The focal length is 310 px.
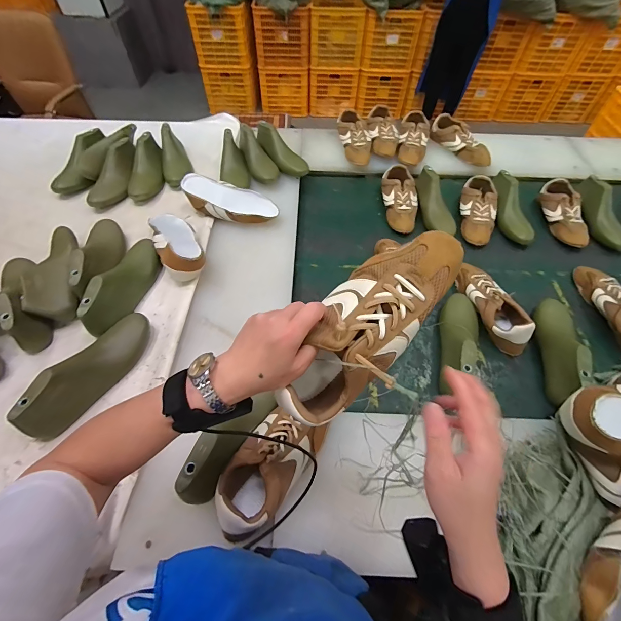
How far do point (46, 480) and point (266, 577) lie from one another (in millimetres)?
198

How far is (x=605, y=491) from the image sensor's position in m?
0.50

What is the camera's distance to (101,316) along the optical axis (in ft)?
2.20

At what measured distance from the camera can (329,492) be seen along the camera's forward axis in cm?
51.1

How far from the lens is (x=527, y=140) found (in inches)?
48.88

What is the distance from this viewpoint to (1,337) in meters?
0.69

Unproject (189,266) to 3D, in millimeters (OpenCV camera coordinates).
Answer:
(-277, -101, 722)

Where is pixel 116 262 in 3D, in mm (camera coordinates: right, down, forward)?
(-478, -119, 776)

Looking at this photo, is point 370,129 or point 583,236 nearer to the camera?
point 583,236

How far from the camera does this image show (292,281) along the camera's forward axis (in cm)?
81.6

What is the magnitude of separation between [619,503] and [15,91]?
292.0cm

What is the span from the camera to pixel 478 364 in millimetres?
718

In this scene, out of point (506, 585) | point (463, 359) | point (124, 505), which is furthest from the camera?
point (463, 359)

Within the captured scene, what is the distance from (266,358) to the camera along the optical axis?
30.3cm

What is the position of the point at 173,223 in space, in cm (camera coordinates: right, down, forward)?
(-36.4, -23.1, 83.6)

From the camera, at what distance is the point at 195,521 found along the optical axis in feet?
1.74

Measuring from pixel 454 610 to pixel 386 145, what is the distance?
1167 mm

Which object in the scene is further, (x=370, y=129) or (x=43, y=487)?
(x=370, y=129)

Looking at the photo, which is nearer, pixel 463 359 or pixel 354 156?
pixel 463 359

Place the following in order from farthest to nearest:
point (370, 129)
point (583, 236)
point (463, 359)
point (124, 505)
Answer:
point (370, 129)
point (583, 236)
point (463, 359)
point (124, 505)

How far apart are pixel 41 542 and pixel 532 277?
1.04 metres

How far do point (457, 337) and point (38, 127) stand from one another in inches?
60.93

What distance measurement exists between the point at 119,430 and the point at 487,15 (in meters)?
2.88
